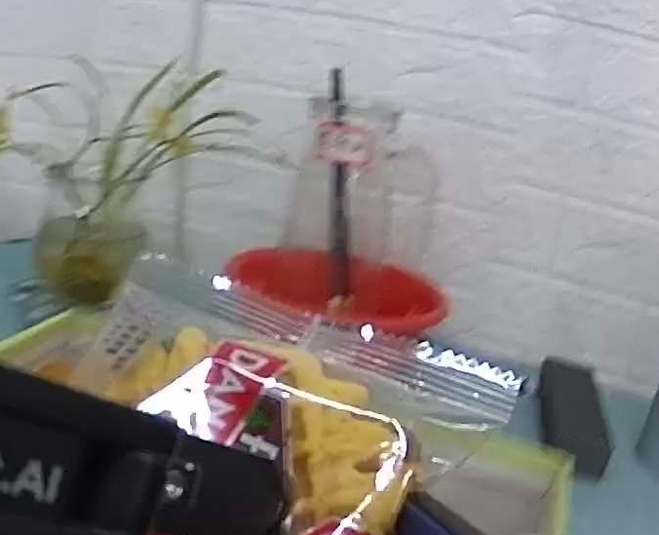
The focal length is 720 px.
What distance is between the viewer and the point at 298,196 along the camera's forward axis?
0.63 meters

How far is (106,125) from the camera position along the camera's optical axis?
758 millimetres

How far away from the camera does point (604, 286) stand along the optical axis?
25.54 inches

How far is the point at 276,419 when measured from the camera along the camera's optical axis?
14.0cm

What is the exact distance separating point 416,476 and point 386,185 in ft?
1.58

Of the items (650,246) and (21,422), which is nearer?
(21,422)

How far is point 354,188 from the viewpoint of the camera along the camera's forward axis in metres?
0.61

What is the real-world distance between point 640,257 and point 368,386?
0.56 meters

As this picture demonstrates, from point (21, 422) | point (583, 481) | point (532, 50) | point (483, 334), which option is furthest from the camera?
point (483, 334)

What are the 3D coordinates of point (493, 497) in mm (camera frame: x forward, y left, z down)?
(339, -83, 110)

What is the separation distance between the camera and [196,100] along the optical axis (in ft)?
2.36

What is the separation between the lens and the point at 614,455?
1.760 feet

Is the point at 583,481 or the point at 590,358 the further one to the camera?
the point at 590,358

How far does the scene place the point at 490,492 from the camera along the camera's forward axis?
33.9 cm

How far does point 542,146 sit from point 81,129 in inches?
19.19

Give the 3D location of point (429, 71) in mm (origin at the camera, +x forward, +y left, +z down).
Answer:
(653, -95, -180)

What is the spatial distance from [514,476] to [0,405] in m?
0.31

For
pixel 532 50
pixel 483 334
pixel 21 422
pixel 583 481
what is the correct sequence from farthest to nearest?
pixel 483 334
pixel 532 50
pixel 583 481
pixel 21 422

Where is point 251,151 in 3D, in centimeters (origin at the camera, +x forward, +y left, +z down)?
(72.1, 7.7, -11.6)

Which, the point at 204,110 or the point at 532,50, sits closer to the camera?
the point at 532,50

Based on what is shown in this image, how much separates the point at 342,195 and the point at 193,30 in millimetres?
250

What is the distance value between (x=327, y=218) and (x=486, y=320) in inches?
7.41

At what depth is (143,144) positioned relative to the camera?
24.33 inches
